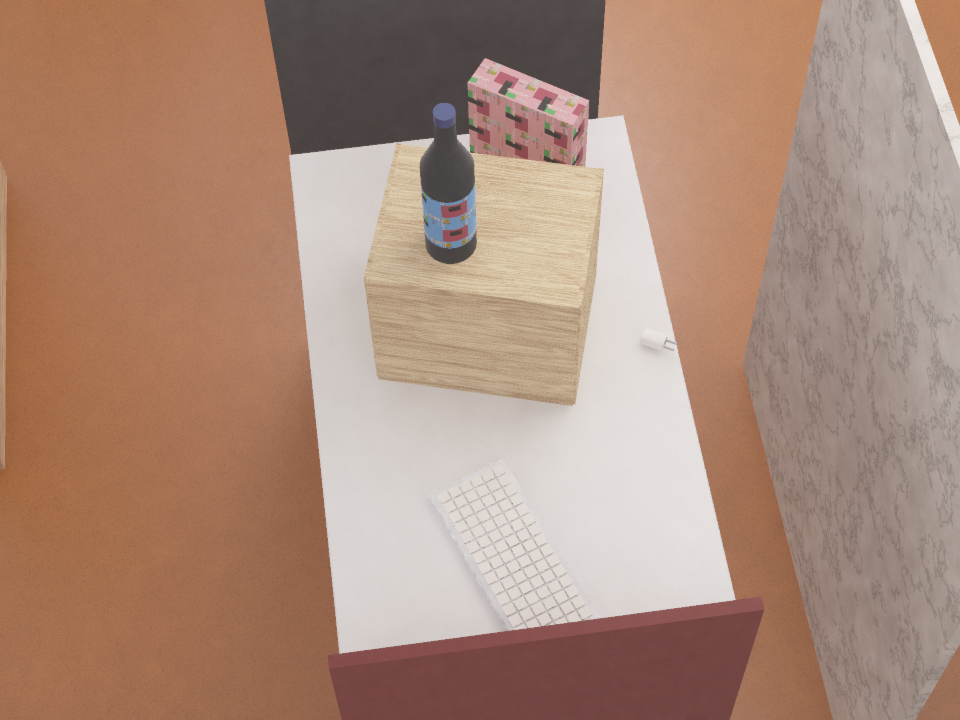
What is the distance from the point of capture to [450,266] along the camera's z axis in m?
2.518

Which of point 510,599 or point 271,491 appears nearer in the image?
point 510,599

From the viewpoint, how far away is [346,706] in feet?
8.183

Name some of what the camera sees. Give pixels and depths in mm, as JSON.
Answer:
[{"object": "bottle", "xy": [448, 192], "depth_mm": 2371}]

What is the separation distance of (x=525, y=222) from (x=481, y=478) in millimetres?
400

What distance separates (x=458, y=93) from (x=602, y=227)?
0.542m

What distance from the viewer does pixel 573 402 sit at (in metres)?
2.717

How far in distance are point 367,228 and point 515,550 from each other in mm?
652

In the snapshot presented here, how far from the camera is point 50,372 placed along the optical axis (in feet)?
12.702

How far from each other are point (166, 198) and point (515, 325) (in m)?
1.796

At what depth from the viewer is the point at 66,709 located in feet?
11.353

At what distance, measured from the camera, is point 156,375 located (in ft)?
12.673

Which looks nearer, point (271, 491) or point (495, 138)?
point (495, 138)

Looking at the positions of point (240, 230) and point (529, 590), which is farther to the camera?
point (240, 230)

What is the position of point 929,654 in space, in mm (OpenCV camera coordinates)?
(709, 465, 2721)

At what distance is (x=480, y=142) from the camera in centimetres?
281.5

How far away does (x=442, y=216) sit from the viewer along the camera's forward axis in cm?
242.0

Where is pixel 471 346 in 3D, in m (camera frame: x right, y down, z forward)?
(-0.013, -0.020, 2.618)
